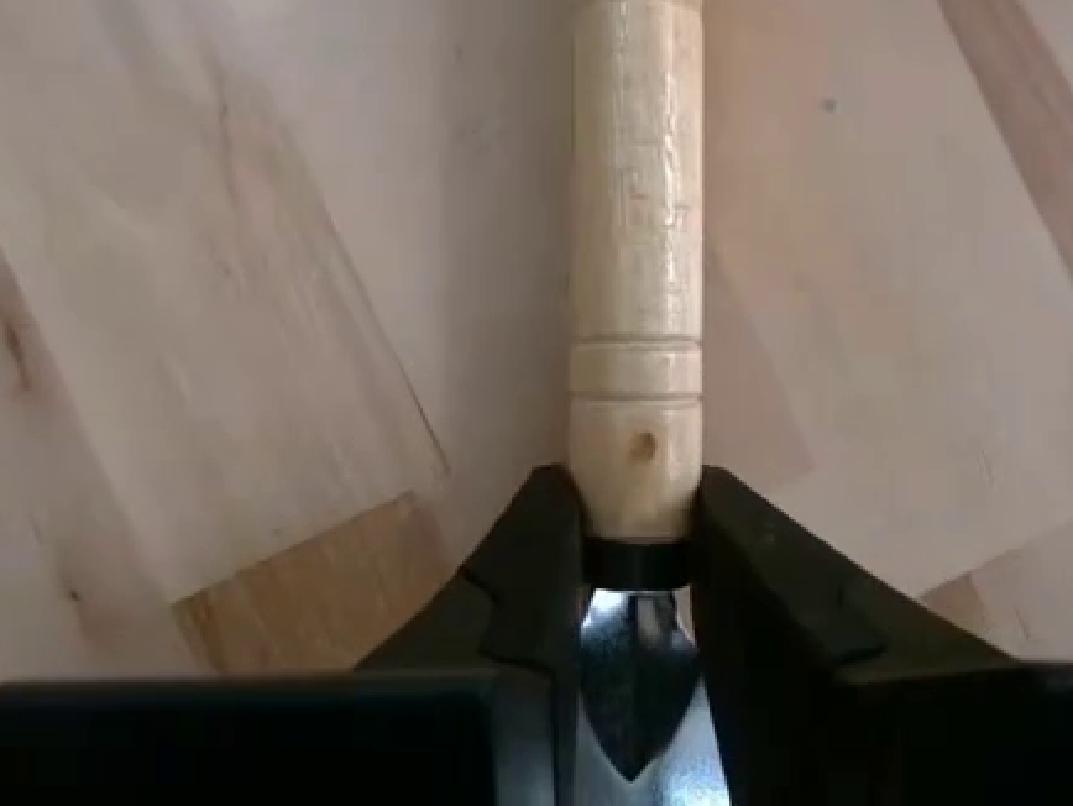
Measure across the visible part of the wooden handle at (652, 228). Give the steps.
True span ≈ 1.4 cm
Edges: (574, 228), (700, 228)
Apparent span = 700 - 574 = 126 px
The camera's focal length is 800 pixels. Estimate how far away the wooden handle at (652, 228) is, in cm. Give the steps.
Depth = focal length × true span / apparent span = 800 × 1.4 / 126 = 8.9 cm
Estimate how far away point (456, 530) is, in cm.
10.0
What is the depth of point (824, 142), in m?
0.099
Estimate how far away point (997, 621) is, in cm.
10.0
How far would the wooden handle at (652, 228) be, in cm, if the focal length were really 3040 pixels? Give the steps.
Depth = focal length × true span / apparent span = 3040 × 1.4 / 126 = 33.8 cm
